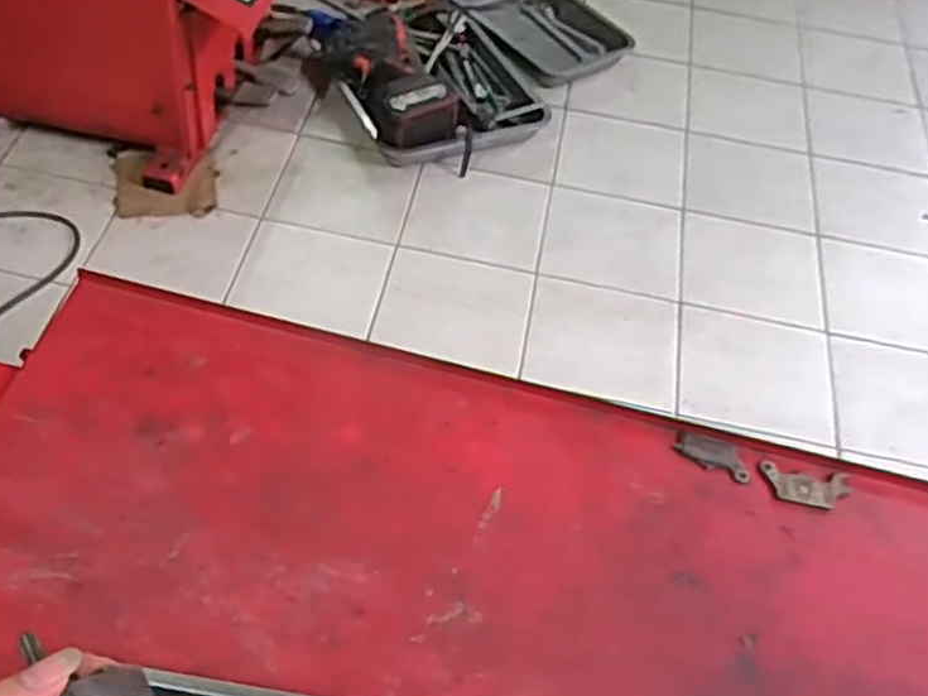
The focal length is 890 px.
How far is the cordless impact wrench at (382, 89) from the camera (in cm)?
136.5
